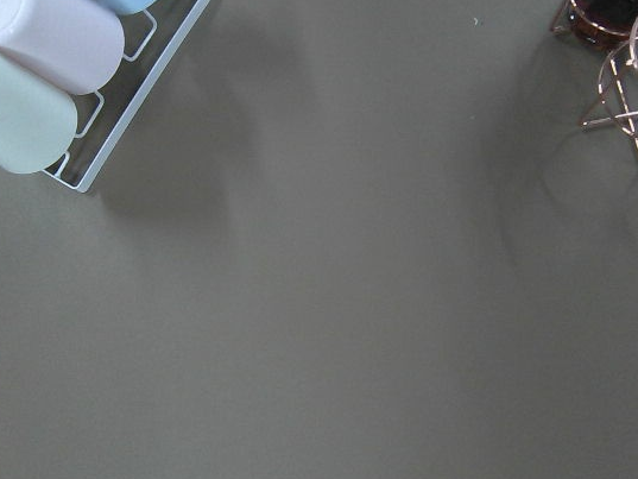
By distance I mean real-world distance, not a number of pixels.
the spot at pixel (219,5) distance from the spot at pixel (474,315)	375 mm.
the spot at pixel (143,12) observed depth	541 mm.
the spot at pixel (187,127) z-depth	518 mm.
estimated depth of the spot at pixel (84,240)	511 mm.
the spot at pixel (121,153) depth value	521 mm.
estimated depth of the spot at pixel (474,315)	458 mm.
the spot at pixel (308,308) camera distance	475 mm.
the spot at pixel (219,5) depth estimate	536 mm.
